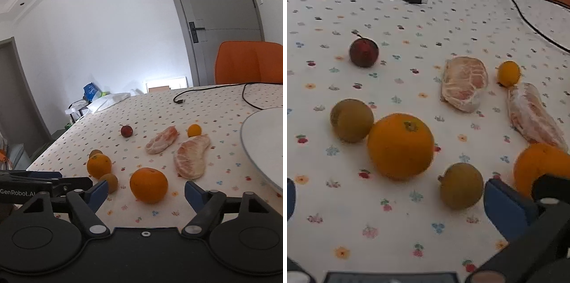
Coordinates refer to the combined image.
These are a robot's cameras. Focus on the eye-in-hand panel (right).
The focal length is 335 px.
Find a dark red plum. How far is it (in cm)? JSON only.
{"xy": [364, 52], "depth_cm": 27.4}
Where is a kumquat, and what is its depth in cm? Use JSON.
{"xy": [509, 73], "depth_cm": 30.0}
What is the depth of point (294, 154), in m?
0.193
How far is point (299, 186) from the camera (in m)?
0.176
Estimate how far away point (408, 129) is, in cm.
18.5
